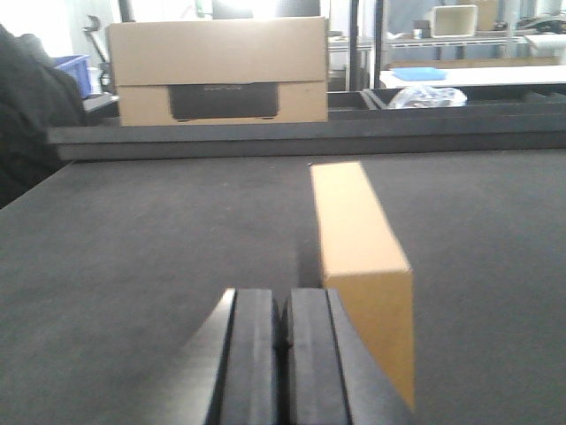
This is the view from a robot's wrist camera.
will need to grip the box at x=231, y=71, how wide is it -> Approx. 211 millimeters.
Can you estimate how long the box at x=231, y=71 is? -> Approx. 452 millimeters.
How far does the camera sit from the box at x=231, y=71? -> Approx. 926 millimeters.
